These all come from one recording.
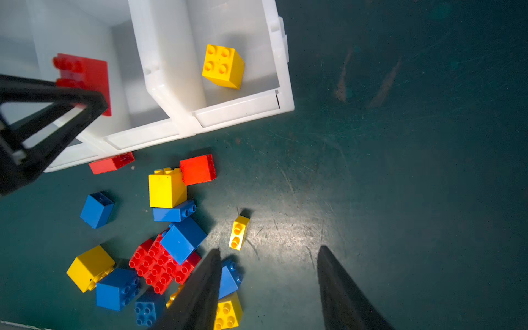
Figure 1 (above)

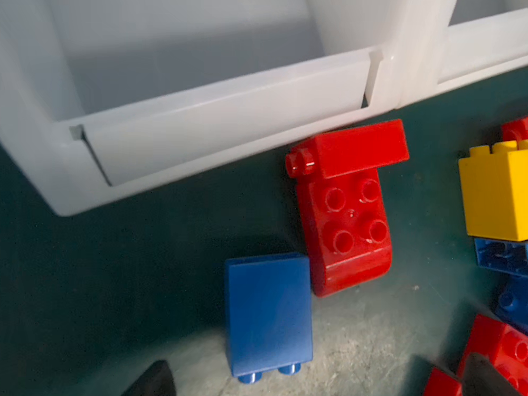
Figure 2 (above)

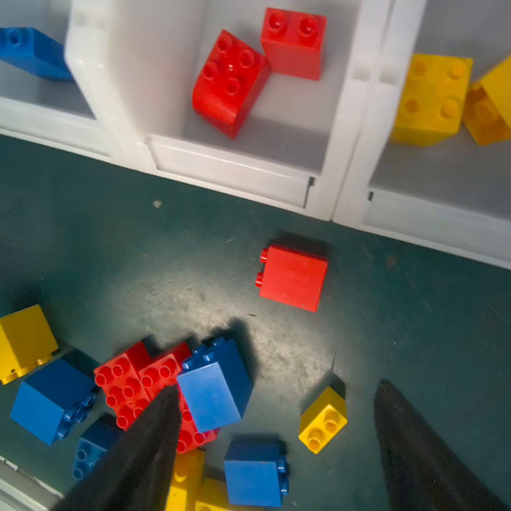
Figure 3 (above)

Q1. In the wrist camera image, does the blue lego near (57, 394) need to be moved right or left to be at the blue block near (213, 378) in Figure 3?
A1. right

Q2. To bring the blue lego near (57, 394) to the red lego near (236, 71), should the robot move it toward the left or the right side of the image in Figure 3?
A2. right

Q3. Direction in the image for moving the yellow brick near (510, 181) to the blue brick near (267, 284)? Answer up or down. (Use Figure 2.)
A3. down

